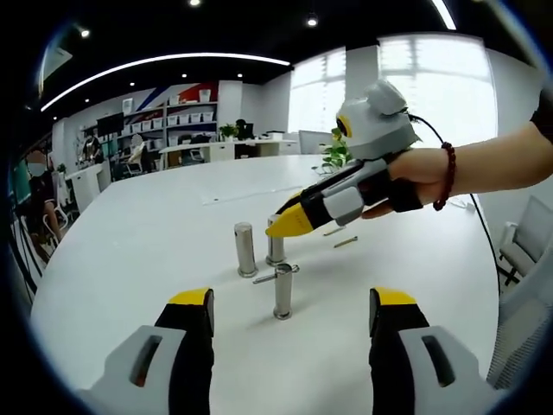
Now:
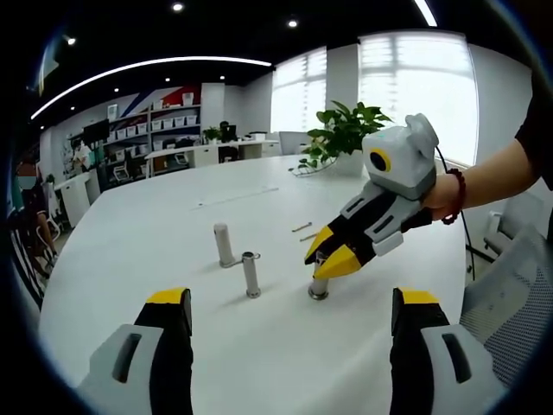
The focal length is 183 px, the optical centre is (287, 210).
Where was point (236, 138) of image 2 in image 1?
[253, 136]
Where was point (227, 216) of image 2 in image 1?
[246, 213]
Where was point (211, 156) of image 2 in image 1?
[227, 152]
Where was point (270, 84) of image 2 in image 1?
[289, 83]
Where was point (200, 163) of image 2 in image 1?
[215, 159]
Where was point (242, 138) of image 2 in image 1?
[259, 137]
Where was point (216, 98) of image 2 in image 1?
[233, 96]
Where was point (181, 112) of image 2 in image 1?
[198, 109]
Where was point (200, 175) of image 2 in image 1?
[215, 170]
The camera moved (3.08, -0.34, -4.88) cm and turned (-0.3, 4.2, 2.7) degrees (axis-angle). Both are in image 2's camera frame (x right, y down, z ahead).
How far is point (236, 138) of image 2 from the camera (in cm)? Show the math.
Match in image 1: (253, 136)
Lens distortion: too large to triangulate
Depth: about 366.7 cm
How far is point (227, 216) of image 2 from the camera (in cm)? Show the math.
Match in image 1: (246, 213)
Lens distortion: small
Corrected for the turn = (246, 213) rotated by (0.3, -4.2, -2.7) degrees = (232, 214)
Parallax in x = 232 - 227 = 5 px, too small to triangulate
Depth: about 40.2 cm
